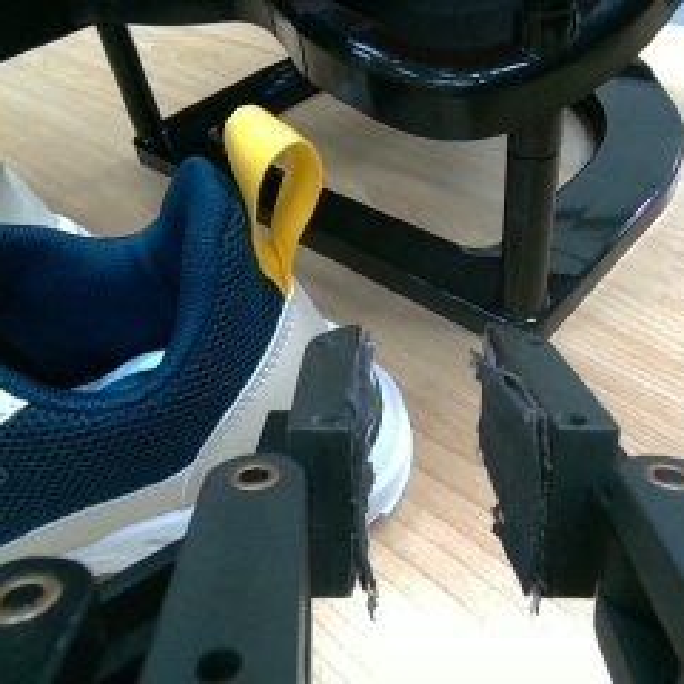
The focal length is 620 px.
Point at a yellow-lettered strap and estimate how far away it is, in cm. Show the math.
Pixel: (257, 135)
Endpoints: (247, 204), (321, 183)
Apparent size = √((321 − 247)² + (204 − 183)²) = 77 px
Physical size ≈ 1.7 cm
Depth = focal length × physical size ÷ apparent size = 620 × 1.7 ÷ 77 = 13.7 cm
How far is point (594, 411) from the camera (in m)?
0.078
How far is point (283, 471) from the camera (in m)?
0.071
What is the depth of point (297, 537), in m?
0.061
